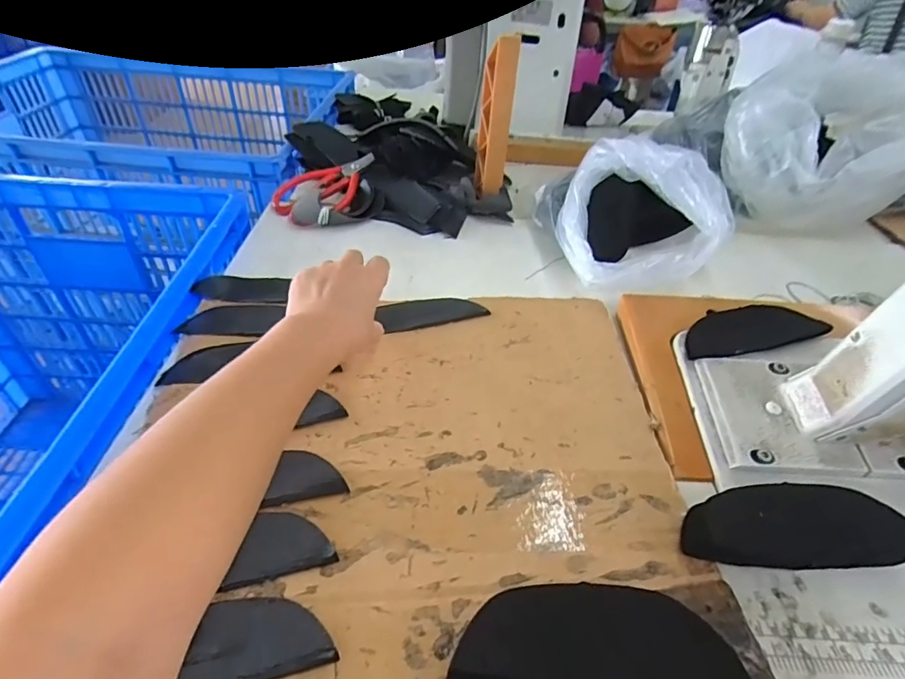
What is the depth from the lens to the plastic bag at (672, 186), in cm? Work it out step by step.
Opposite edges: (554, 217), (734, 216)
Physical size across the line of sight ≈ 19.2 cm
Apparent size = √((734 − 554)² + (217 − 216)²) = 180 px
Focal length ≈ 500 px
Depth = focal length × physical size ÷ apparent size = 500 × 19.2 ÷ 180 = 53.3 cm
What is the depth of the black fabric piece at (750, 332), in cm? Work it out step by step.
Opposite edges: (684, 346), (832, 326)
Physical size across the line of sight ≈ 13.6 cm
Apparent size = √((832 − 684)² + (346 − 326)²) = 149 px
Depth = focal length × physical size ÷ apparent size = 500 × 13.6 ÷ 149 = 45.6 cm
